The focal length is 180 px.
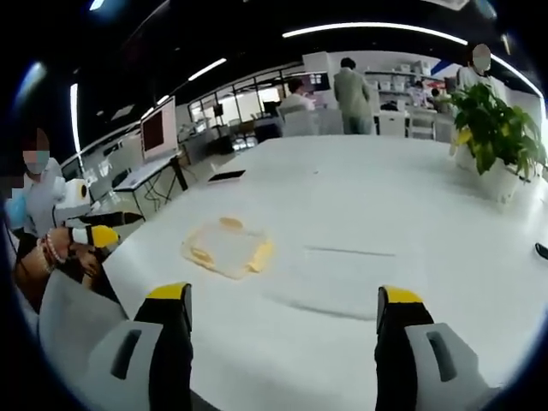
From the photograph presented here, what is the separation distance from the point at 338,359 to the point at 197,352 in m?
0.173

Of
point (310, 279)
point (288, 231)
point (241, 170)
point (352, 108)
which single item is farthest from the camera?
point (352, 108)

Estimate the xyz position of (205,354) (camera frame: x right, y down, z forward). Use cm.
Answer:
(-9.6, 18.5, 15.8)

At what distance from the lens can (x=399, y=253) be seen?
23.8 cm

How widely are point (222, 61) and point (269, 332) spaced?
6.314 meters

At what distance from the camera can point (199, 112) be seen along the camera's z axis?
191.62 inches

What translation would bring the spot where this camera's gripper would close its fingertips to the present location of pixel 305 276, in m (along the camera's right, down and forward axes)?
(0.024, 0.043, 0.121)

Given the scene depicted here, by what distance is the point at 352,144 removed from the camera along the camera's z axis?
0.783 meters

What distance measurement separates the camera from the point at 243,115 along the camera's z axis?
16.058 ft

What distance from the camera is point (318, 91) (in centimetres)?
295.1

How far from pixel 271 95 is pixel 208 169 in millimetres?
2874

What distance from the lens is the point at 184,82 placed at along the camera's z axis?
4251mm

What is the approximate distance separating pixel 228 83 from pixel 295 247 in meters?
6.095

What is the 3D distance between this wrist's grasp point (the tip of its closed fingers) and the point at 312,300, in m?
0.110

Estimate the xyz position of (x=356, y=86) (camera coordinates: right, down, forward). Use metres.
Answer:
(1.028, -1.662, 1.901)

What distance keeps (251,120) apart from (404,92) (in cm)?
494.5

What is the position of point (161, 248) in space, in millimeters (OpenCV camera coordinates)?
(-289, 98, 363)

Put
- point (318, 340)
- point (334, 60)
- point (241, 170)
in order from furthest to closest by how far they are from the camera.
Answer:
point (334, 60) → point (241, 170) → point (318, 340)

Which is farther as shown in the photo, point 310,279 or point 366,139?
point 366,139

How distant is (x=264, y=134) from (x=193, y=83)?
3293 mm

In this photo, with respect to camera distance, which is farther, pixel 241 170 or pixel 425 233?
pixel 241 170

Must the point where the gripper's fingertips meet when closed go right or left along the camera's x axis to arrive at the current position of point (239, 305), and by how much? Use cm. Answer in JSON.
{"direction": "left", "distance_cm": 6.9}

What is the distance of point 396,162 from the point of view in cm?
53.1

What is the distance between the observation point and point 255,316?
0.672ft

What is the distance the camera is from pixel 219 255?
313 millimetres

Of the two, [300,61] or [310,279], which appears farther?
[300,61]

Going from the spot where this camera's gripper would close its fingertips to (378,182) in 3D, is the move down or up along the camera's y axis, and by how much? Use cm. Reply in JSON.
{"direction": "up", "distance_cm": 12.3}
